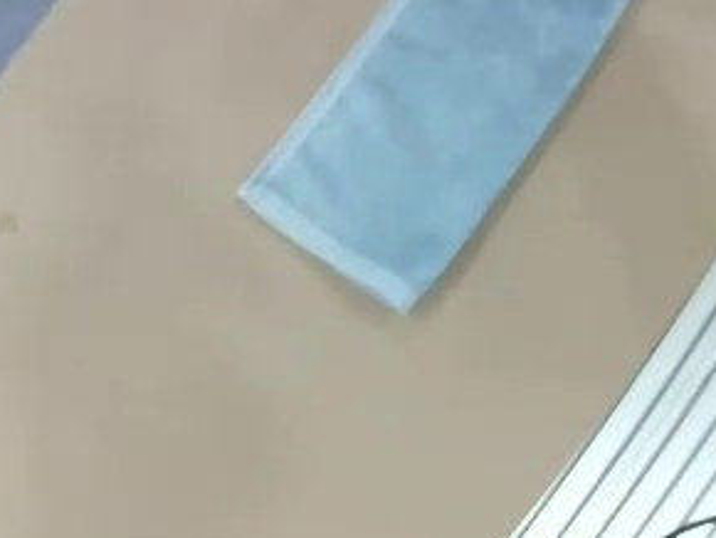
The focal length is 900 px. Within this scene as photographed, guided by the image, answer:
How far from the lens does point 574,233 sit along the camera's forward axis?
0.700m

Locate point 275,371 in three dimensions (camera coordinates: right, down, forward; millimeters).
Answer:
(-65, 81, 704)

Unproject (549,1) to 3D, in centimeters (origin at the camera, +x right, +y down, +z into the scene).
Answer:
(16.4, -22.9, 73.3)

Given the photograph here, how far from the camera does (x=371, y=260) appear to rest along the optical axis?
28.00 inches

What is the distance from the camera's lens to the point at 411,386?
2.271 feet

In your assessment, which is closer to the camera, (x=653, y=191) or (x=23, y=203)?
(x=653, y=191)

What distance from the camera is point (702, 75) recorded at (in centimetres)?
71.1

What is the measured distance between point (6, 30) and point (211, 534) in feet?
4.764

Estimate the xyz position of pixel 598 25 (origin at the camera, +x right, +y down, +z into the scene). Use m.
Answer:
(0.205, -0.207, 0.725)

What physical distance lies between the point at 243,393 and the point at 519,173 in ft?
0.927

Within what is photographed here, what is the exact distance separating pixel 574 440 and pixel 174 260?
35.2 centimetres

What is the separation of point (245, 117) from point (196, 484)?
30.6cm

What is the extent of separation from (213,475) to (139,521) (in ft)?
0.245

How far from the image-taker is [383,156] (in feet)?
2.374

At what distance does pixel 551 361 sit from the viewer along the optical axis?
685 millimetres

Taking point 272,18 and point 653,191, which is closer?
point 653,191

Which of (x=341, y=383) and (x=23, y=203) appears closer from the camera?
(x=341, y=383)

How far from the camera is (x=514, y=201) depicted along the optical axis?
70.9 centimetres

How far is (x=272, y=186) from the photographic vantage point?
0.729 metres

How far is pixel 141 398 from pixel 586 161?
16.10 inches

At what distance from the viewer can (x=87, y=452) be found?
0.707 metres
